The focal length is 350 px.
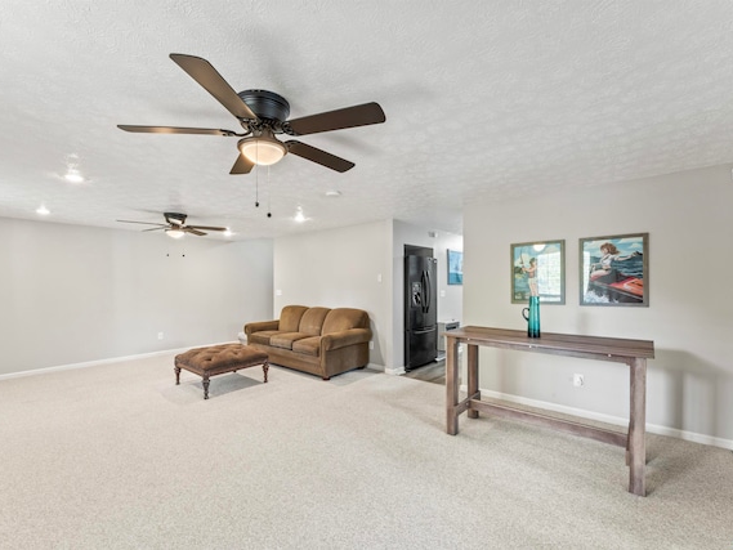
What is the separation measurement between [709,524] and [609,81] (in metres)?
2.51

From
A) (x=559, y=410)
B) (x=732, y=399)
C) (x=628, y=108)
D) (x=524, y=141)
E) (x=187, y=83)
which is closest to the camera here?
(x=187, y=83)

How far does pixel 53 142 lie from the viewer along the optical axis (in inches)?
92.6

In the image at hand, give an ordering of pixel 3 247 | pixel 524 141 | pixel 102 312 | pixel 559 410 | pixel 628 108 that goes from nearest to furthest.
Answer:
pixel 628 108
pixel 524 141
pixel 559 410
pixel 3 247
pixel 102 312

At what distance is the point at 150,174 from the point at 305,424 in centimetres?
273

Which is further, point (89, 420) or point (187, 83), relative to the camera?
point (89, 420)

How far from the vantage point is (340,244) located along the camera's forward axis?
5987 millimetres

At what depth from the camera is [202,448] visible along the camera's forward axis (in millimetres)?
2849

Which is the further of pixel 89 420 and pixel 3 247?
pixel 3 247

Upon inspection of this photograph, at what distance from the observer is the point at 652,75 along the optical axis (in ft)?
5.63

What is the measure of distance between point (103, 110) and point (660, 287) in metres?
4.49

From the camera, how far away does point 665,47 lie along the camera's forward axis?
4.95 ft

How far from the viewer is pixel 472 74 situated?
1.68 metres

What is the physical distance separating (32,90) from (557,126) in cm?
296

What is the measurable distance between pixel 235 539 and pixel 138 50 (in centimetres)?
244

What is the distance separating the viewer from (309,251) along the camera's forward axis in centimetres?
647

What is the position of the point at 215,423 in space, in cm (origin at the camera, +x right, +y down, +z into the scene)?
(-148, 145, 337)

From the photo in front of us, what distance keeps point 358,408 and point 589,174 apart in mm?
3212

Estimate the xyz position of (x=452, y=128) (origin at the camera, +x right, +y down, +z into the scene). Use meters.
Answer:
(0.55, -0.94, 2.26)

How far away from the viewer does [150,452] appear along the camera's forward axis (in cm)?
277

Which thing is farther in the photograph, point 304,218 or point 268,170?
point 304,218

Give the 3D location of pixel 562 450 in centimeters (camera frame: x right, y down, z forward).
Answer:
(159, 143, 291)

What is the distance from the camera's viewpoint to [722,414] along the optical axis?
301 cm
